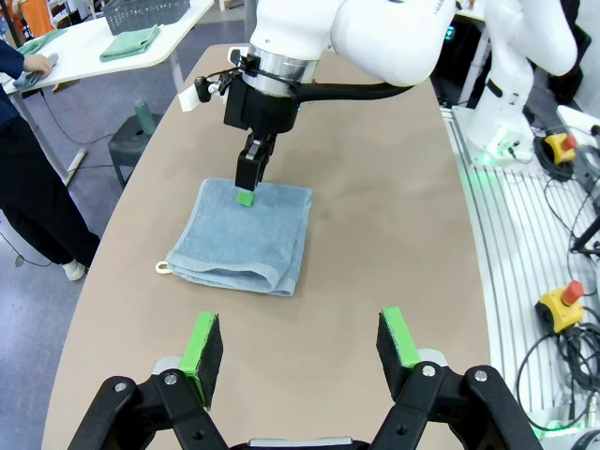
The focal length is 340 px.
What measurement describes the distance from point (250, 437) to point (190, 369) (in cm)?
31.7

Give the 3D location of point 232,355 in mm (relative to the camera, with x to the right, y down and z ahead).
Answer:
(-82, 155, 402)

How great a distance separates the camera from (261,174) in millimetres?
459

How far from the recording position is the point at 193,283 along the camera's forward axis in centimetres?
46.0

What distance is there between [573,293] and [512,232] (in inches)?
8.77

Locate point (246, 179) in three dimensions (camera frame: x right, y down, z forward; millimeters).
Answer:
(-68, -68, 435)

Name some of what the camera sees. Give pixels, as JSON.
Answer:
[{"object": "dark mesh basket", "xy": [142, 14]}]

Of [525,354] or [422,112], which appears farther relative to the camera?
[422,112]

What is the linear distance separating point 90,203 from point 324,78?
1.573 meters

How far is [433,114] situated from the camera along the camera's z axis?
66.5cm

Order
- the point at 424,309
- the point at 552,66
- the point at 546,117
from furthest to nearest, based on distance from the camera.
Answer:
the point at 546,117
the point at 552,66
the point at 424,309

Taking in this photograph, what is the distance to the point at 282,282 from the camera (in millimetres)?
456

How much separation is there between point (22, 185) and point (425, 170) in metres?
1.096

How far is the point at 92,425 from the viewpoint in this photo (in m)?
0.071

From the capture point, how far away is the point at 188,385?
0.091m

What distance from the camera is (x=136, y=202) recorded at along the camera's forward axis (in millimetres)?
542

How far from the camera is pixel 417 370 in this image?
96 millimetres

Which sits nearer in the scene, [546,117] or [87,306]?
[87,306]
